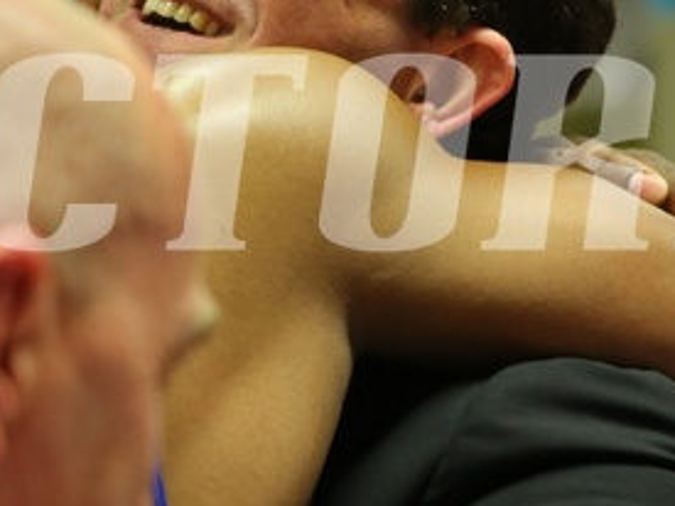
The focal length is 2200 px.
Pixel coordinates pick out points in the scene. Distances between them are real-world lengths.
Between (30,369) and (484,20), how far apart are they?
3.44 ft

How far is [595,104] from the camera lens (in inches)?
230

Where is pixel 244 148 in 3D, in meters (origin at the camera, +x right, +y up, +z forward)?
(-0.06, 0.07, 1.53)

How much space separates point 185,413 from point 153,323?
0.50m

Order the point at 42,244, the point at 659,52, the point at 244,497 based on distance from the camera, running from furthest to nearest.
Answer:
the point at 659,52 > the point at 244,497 > the point at 42,244

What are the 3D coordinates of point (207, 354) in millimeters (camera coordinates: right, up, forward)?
(-87, -68, 1481)

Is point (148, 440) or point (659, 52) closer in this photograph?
point (148, 440)

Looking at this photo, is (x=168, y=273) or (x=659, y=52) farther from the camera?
(x=659, y=52)

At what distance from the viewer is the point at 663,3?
23.8 ft

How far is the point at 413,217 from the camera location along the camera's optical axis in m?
1.55

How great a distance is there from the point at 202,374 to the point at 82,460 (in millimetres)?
537

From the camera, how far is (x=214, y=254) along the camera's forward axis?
150 cm

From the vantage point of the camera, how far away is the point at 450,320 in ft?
5.18

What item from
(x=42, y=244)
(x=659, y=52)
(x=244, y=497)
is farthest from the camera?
(x=659, y=52)

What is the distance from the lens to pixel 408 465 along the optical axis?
158 centimetres

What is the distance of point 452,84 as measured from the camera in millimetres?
1895

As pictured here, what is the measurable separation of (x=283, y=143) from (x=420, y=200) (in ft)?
0.35

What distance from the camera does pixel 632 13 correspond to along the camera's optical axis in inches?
308

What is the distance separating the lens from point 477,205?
5.19 ft

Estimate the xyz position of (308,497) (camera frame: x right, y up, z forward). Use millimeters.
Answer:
(-20, -167, 1516)

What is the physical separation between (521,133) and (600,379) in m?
0.39

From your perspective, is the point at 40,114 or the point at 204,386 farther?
the point at 204,386

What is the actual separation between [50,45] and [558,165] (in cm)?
86
